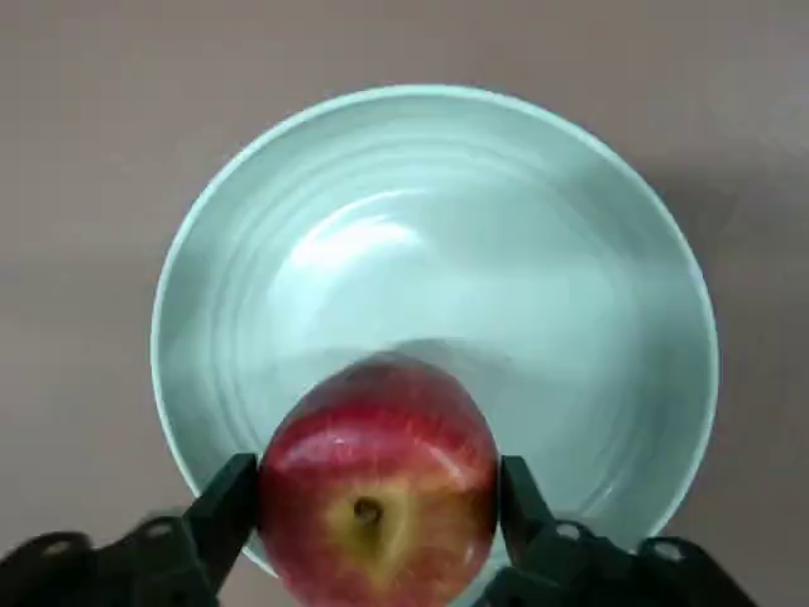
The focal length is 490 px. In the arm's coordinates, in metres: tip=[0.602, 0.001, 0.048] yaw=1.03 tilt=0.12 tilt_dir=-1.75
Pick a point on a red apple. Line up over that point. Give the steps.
Red apple: pixel (377, 500)
Spot straight below the gripper: (380, 469)
Error right in the picture ≈ 0.005 m
Error up in the picture ≈ 0.009 m (as if seen from straight overhead; perspective puts the point's pixel below the landing spot)
Picture right, in the arm's axes = (cos(yaw), sin(yaw)) = (cos(1.03), sin(1.03)) = (0.515, 0.857)
Picture up, in the arm's axes = (-sin(yaw), cos(yaw)) = (-0.857, 0.515)
Move = error right × picture right + error up × picture up = 0.005 × (0.515, 0.857) + 0.009 × (-0.857, 0.515) = (-0.005, 0.009) m
New position = tip + move = (0.602, 0.001) + (-0.005, 0.009) = (0.597, 0.010) m
Distance to move = √((-0.005)² + 0.009²) = 0.010 m
Lined up already (within 0.02 m)? 0.010 < 0.02, so yes
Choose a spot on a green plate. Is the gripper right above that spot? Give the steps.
Green plate: pixel (430, 253)
Spot straight below the gripper: (380, 469)
Error right in the picture ≈ 0.012 m
Error up in the picture ≈ 0.067 m
Picture right, in the arm's axes = (cos(yaw), sin(yaw)) = (cos(1.03), sin(1.03)) = (0.515, 0.857)
Picture up, in the arm's axes = (-sin(yaw), cos(yaw)) = (-0.857, 0.515)
Move = error right × picture right + error up × picture up = 0.012 × (0.515, 0.857) + 0.067 × (-0.857, 0.515) = (-0.051, 0.045) m
New position = tip + move = (0.602, 0.001) + (-0.051, 0.045) = (0.551, 0.046) m
Distance to move = √((-0.051)² + 0.045²) = 0.068 m
Lined up (within 0.02 m)? 0.068 ≥ 0.02, so no
